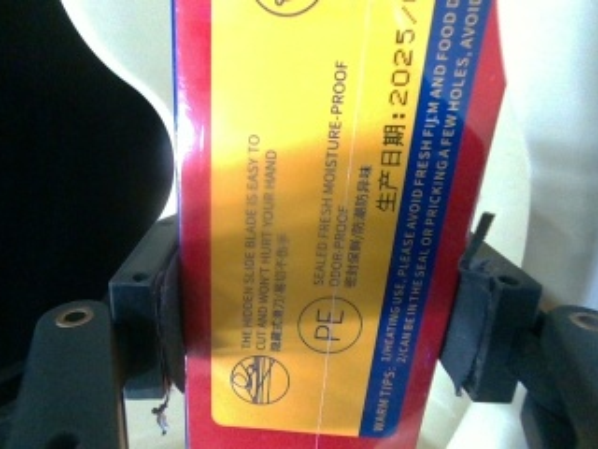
**Question:** Estimate depth: pixel (189, 174).
**Answer:** 7.5cm

**Question:** Estimate depth: pixel (400, 49).
**Answer:** 7.1cm

**Question:** Estimate depth: pixel (565, 384).
**Answer:** 6.2cm

**Question:** Estimate depth: the box at (307, 188).
**Answer:** 7.7cm

